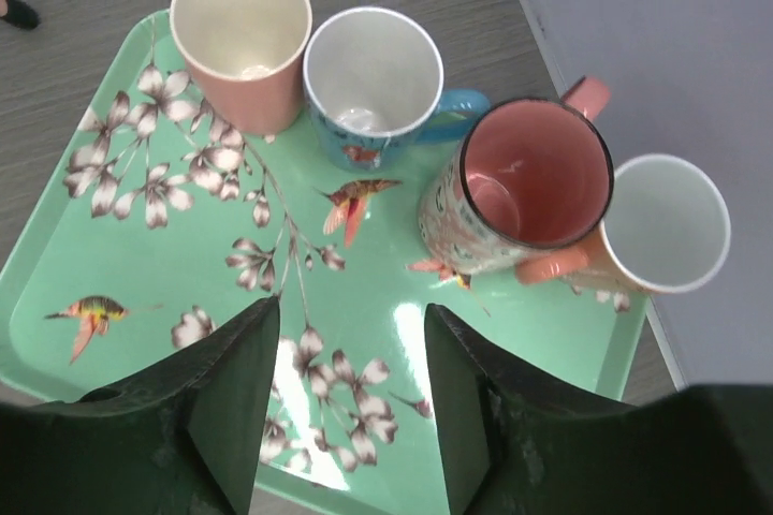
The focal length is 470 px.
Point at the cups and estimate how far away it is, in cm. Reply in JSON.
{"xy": [243, 48], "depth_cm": 34.4}
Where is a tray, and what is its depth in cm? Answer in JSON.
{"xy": [49, 268], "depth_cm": 33.9}
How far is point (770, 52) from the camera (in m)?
0.244
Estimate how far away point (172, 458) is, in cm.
6.3
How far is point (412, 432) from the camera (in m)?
0.338
